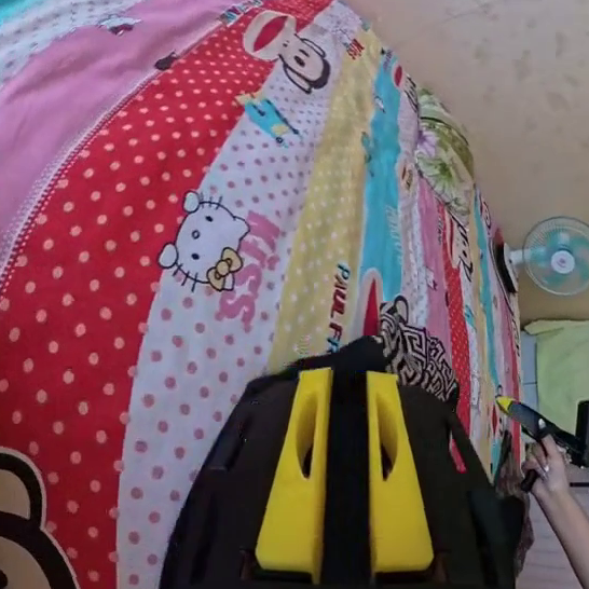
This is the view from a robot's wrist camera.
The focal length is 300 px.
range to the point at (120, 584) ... 143 mm
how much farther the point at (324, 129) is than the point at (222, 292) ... 194 mm
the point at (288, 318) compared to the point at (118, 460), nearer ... the point at (118, 460)
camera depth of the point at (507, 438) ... 831 mm
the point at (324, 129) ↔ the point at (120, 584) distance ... 617 mm
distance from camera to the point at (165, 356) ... 241 mm
